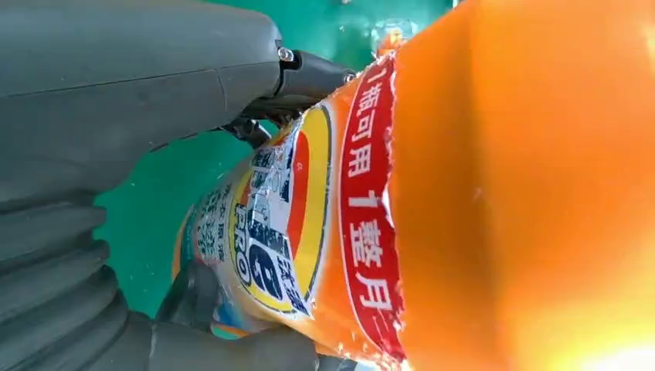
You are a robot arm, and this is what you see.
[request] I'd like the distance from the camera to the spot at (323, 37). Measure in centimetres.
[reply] 35.9 cm
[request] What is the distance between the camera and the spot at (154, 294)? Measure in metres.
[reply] 0.282 m
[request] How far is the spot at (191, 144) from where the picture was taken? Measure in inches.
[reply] 10.8 in
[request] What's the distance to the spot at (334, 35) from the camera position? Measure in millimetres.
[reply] 372 mm
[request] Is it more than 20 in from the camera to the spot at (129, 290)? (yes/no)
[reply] no
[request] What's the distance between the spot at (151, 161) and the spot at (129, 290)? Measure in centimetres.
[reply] 10.5 cm
